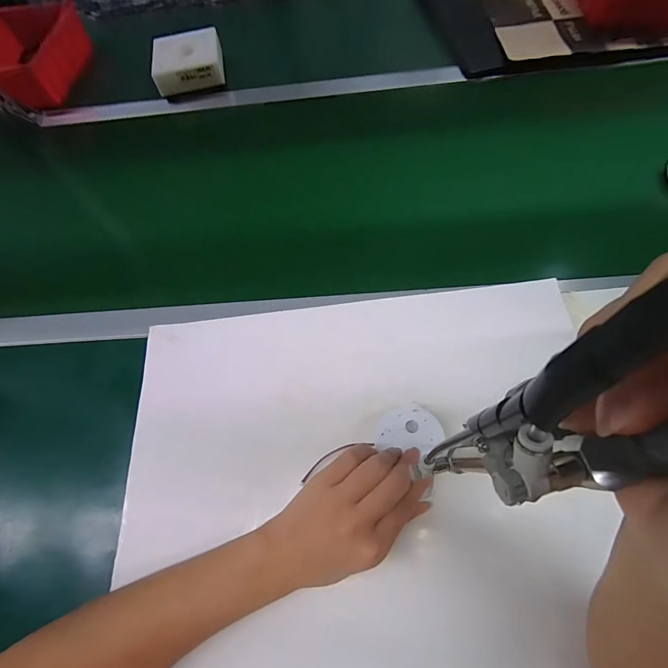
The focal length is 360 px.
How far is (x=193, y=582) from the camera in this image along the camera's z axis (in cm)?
28.0

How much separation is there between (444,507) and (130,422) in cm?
33.7

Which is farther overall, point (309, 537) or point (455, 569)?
point (455, 569)

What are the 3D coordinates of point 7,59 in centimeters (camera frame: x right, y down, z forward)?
(-64.6, -54.3, 70.4)

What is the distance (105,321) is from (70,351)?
0.05 metres

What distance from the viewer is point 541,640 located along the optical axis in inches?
10.95

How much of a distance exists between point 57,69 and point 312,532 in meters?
0.94

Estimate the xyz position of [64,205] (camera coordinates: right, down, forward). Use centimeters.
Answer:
(-68.1, -32.4, 90.1)

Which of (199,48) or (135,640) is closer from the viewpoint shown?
(135,640)

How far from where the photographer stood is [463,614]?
30.8 centimetres

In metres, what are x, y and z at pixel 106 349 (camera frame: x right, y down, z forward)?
(-0.272, 0.018, 0.426)

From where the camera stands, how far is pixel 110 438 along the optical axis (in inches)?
15.08

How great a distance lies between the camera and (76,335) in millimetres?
447

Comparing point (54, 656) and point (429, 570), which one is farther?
point (429, 570)

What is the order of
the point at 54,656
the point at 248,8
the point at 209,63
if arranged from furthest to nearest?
the point at 248,8
the point at 209,63
the point at 54,656

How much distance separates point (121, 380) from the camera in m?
0.41

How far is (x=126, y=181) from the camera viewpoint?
100.2 cm

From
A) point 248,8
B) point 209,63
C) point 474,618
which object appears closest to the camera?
point 474,618

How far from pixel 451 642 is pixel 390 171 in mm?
752

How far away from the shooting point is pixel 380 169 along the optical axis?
752 mm

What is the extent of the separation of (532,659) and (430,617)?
0.08 m

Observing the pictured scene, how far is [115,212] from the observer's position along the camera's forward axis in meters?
1.02

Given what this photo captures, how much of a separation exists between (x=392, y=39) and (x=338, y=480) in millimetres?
2024
